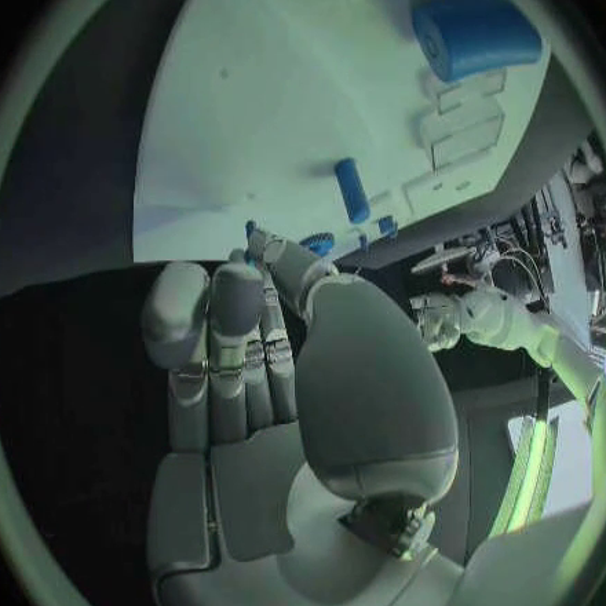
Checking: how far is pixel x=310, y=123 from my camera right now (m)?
Close to 0.092 meters.

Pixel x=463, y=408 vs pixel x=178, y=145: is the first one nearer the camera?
No.

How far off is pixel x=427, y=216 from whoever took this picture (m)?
It's roughly 0.286 meters from the lens.

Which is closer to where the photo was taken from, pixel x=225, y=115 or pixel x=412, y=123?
Pixel x=225, y=115 is the nearer one.

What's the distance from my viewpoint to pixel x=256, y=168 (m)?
Approximately 0.115 meters.

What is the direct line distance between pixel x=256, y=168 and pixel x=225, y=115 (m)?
They're about 0.044 meters apart.

